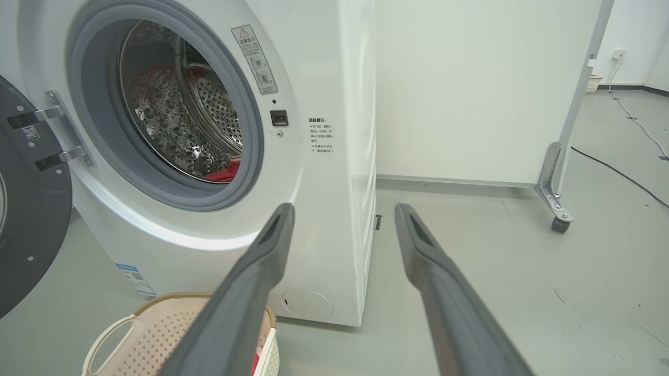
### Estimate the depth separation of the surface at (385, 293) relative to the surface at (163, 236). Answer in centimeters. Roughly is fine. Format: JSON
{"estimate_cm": 14}

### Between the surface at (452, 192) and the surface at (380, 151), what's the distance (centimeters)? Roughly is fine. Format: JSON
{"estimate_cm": 34}

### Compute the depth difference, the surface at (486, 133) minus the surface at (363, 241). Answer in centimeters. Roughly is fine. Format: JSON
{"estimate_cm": 30}

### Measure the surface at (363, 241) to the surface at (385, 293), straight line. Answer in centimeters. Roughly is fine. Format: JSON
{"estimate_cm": 21}

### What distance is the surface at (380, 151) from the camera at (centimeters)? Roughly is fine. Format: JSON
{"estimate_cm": 91}

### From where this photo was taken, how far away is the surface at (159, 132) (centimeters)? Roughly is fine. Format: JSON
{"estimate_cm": 59}

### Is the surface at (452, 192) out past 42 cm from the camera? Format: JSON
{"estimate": true}

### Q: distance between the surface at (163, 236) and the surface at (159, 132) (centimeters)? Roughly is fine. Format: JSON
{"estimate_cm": 26}

